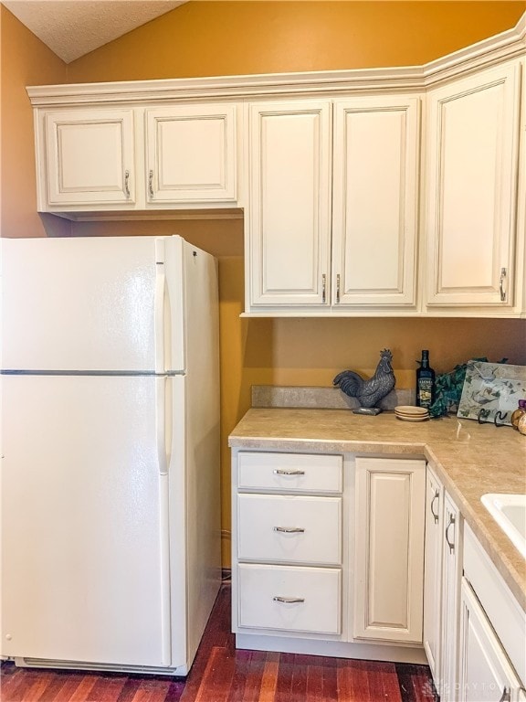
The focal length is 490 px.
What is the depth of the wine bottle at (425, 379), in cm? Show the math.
Endpoints: (425, 349), (425, 408)
True size ≈ 27.4 cm
Size in pixels = 408 - 349 = 59 px
Distance from the camera = focal length * true size / size in pixels = 490 * 27.4 / 59 = 227.6 cm
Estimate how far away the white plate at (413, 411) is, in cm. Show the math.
Endpoints: (394, 410), (428, 413)
True size ≈ 15.7 cm
Size in pixels = sqrt((428 - 394)^2 + (413 - 410)^2) = 34 px
Distance from the camera = focal length * true size / size in pixels = 490 * 15.7 / 34 = 226.3 cm
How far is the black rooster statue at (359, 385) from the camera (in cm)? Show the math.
Endpoints: (333, 385), (392, 354)
True size ≈ 31.3 cm
Size in pixels = sqrt((392 - 333)^2 + (385 - 354)^2) = 67 px
Distance from the camera = focal length * true size / size in pixels = 490 * 31.3 / 67 = 228.9 cm
